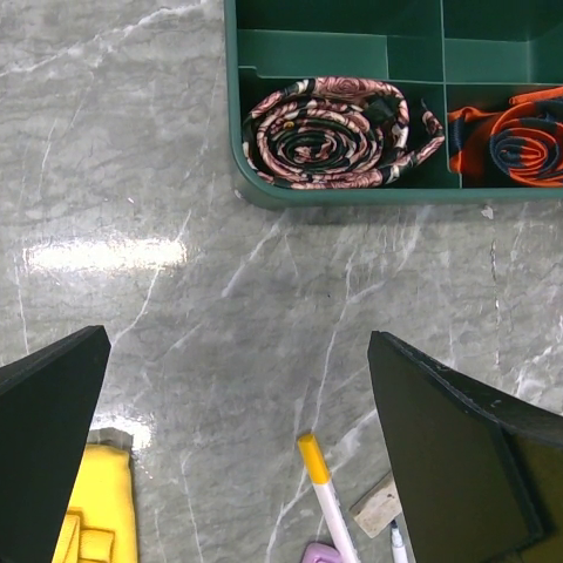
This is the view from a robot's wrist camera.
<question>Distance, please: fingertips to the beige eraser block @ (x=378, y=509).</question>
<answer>approximately 22.0 centimeters</answer>
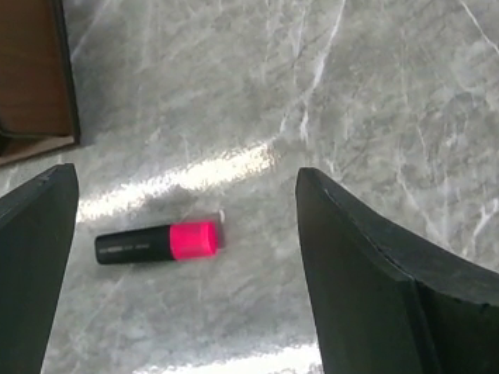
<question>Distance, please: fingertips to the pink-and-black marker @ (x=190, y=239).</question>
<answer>approximately 27.5 centimeters</answer>
